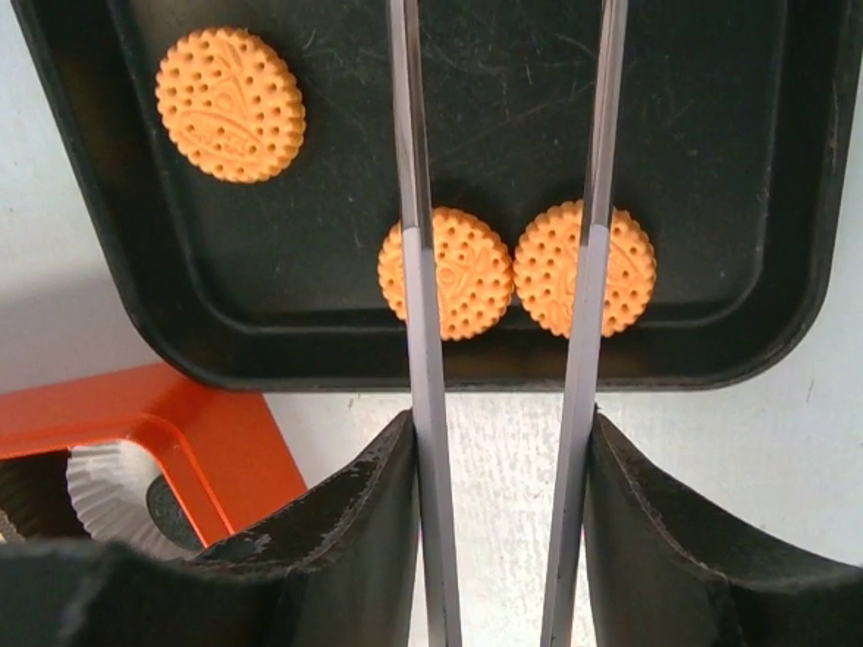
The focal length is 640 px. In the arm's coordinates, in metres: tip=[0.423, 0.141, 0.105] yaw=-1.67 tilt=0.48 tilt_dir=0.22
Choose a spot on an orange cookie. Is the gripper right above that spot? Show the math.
Orange cookie: pixel (226, 84)
Spot straight below the gripper: (541, 305)
Error right in the picture ≈ -0.102 m
Error up in the picture ≈ 0.071 m
Picture right, in the arm's axes = (cos(yaw), sin(yaw)) = (cos(-1.67), sin(-1.67)) = (-0.099, -0.995)
Picture up, in the arm's axes = (-sin(yaw), cos(yaw)) = (0.995, -0.099)
Move = error right · picture right + error up · picture up = -0.102 · (-0.099, -0.995) + 0.071 · (0.995, -0.099) = (0.081, 0.094) m
New position = tip + move = (0.423, 0.141) + (0.081, 0.094) = (0.504, 0.235) m
Length of the move = √(0.081² + 0.094²) = 0.124 m
Lined up (within 0.02 m)? 0.124 ≥ 0.02, so no
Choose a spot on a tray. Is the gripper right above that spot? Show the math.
Tray: pixel (238, 260)
Spot straight below the gripper: (541, 305)
Error right in the picture ≈ -0.116 m
Error up in the picture ≈ 0.009 m
Picture right, in the arm's axes = (cos(yaw), sin(yaw)) = (cos(-1.67), sin(-1.67)) = (-0.099, -0.995)
Picture up, in the arm's axes = (-sin(yaw), cos(yaw)) = (0.995, -0.099)
Move = error right · picture right + error up · picture up = -0.116 · (-0.099, -0.995) + 0.009 · (0.995, -0.099) = (0.020, 0.115) m
New position = tip + move = (0.423, 0.141) + (0.020, 0.115) = (0.443, 0.256) m
Length of the move = √(0.020² + 0.115²) = 0.117 m
Lined up (within 0.02 m)? 0.117 ≥ 0.02, so no
